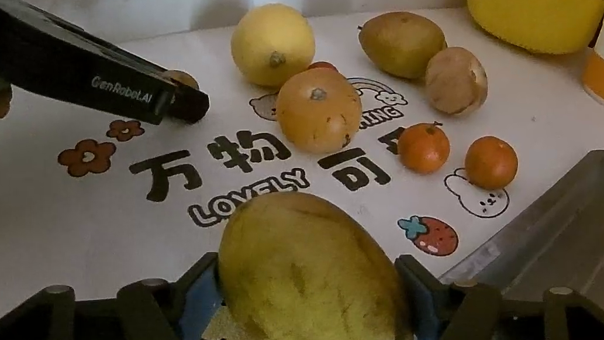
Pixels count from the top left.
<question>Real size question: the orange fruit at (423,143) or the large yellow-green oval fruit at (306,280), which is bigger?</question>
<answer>large yellow-green oval fruit</answer>
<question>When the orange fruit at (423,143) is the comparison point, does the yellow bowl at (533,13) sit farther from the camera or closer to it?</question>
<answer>farther</answer>
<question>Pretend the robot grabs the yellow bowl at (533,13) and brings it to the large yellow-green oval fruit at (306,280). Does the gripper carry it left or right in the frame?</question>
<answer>left</answer>
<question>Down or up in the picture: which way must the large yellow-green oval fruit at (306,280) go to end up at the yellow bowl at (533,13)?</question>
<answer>up</answer>
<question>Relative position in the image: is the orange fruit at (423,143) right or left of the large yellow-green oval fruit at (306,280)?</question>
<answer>right</answer>
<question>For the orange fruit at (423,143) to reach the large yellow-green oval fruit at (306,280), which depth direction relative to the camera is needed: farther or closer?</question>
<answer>closer</answer>
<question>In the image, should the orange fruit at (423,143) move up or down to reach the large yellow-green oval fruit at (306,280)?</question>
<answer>down</answer>
